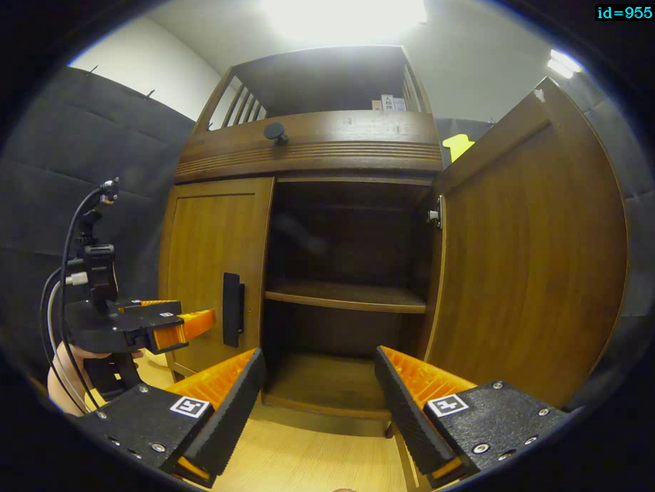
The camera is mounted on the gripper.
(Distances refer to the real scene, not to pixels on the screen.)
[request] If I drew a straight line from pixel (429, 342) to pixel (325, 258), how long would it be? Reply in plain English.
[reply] Straight line: 45.3 cm.
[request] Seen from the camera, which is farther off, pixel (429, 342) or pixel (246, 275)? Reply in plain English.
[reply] I think pixel (246, 275).
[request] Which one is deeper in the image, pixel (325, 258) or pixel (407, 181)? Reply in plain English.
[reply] It's pixel (325, 258).
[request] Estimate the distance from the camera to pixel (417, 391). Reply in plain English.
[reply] The depth is 8.3 cm.
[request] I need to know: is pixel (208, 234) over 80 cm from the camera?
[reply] No
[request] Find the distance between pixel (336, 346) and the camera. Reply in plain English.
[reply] Looks like 67.5 cm.
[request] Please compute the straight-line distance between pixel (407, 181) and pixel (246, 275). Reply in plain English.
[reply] Close to 32.6 cm.
